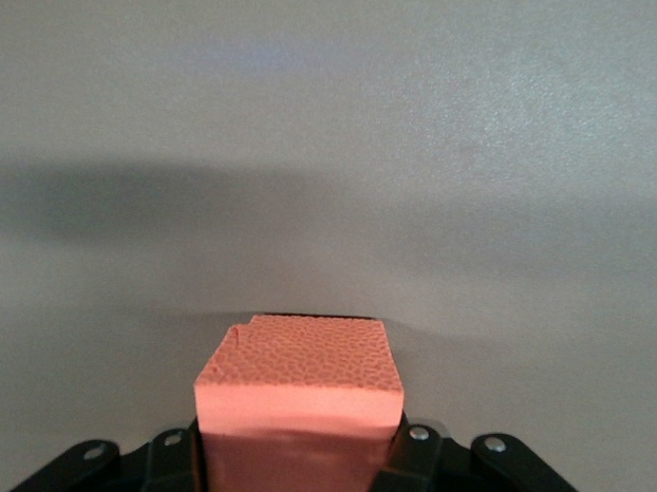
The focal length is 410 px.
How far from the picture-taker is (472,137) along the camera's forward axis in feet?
0.513

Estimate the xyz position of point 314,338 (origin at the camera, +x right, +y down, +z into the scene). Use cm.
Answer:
(-0.5, 3.3, 14.7)

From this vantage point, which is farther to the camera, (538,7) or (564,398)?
(564,398)

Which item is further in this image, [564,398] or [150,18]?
[564,398]

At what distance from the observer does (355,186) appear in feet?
0.527

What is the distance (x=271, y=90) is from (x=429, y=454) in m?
0.132

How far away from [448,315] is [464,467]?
7.4cm

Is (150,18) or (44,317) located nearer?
(150,18)

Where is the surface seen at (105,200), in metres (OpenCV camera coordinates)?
(-0.090, -0.019, 0.165)

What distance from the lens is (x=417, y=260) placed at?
16.7cm

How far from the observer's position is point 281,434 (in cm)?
11.2

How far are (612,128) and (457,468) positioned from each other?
0.137 meters

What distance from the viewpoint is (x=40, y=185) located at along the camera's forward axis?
16.4 centimetres

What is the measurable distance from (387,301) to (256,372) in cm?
7.2

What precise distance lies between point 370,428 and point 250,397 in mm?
34

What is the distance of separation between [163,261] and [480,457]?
0.441ft

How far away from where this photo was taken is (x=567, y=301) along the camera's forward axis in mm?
170

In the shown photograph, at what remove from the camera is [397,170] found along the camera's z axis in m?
0.159

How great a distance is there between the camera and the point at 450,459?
0.354 ft

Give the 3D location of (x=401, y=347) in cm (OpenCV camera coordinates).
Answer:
(3.2, 4.4, 17.5)

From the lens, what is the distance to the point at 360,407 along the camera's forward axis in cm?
11.1
